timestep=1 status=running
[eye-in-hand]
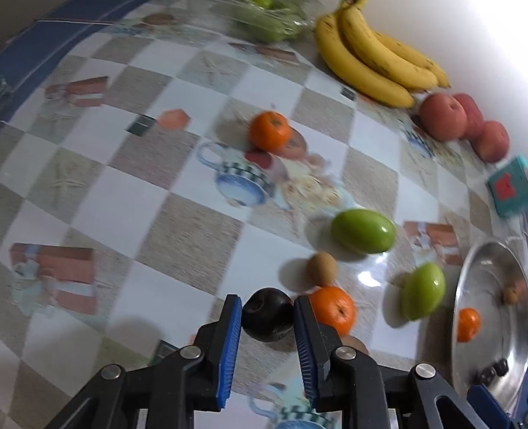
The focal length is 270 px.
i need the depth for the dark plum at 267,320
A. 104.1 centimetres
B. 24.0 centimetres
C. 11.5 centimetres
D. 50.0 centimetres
C
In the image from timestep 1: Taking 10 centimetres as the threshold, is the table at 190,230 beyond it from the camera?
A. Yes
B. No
A
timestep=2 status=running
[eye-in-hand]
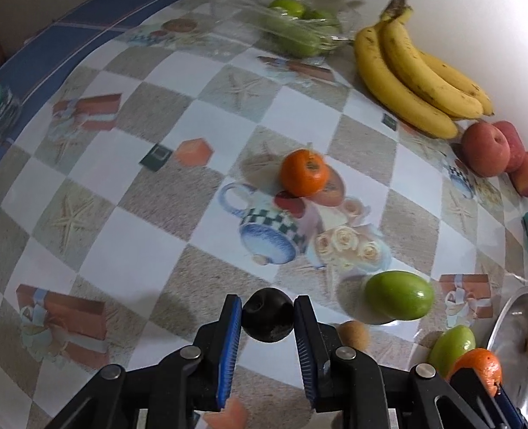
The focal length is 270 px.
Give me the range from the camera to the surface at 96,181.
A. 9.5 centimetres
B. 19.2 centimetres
B
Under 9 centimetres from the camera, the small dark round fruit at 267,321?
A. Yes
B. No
B
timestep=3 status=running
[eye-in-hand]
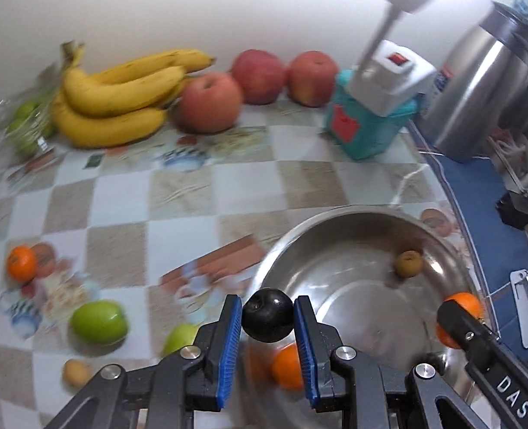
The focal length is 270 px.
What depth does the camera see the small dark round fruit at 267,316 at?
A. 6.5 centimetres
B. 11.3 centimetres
B
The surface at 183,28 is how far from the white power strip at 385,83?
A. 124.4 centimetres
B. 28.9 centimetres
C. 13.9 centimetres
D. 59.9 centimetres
B
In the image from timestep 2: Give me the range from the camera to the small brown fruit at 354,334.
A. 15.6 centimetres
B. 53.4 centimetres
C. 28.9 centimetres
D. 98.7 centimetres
A
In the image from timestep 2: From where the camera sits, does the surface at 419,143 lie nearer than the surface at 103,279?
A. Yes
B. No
B
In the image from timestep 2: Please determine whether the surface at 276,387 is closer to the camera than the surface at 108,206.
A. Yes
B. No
A
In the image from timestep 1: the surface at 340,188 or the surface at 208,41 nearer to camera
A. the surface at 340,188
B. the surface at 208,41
A
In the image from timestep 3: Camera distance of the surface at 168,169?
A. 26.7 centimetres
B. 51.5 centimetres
A
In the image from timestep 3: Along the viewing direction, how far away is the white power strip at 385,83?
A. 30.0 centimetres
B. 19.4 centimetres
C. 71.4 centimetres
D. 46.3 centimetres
B
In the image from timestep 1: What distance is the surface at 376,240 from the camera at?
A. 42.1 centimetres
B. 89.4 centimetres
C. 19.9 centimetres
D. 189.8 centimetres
C
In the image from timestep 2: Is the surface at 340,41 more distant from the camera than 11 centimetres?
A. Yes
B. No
A
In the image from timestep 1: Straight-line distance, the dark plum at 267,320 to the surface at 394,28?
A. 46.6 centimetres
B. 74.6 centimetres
A
